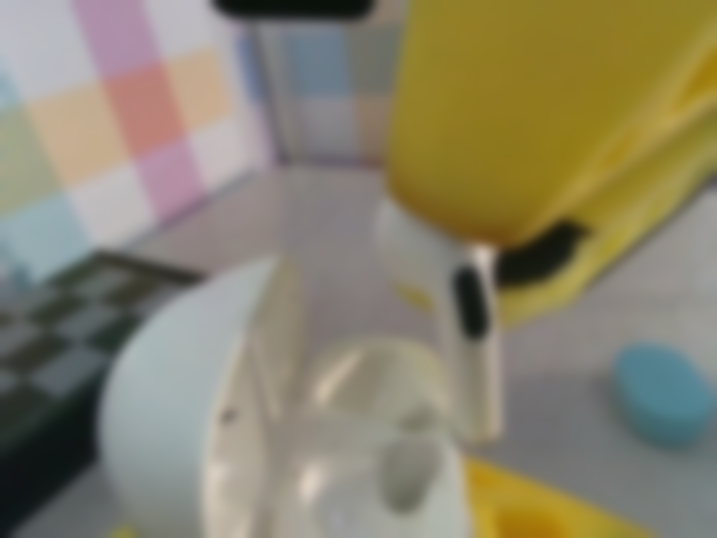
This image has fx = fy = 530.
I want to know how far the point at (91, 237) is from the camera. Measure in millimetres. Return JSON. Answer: {"value_mm": 586}
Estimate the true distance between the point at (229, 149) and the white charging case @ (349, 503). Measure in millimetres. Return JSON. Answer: {"value_mm": 740}
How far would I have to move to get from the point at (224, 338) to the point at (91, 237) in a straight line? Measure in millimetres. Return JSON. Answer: {"value_mm": 598}
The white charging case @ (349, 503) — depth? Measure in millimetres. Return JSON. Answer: {"value_mm": 55}
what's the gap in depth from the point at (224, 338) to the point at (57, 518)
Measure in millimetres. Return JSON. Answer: {"value_mm": 232}
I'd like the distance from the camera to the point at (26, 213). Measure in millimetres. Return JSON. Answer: {"value_mm": 525}
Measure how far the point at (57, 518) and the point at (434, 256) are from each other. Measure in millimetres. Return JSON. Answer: {"value_mm": 324}
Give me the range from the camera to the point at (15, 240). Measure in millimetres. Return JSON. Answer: {"value_mm": 519}
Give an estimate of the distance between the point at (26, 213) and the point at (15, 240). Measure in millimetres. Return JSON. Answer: {"value_mm": 28}
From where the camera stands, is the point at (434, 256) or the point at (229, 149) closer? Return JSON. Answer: {"value": "point at (434, 256)"}
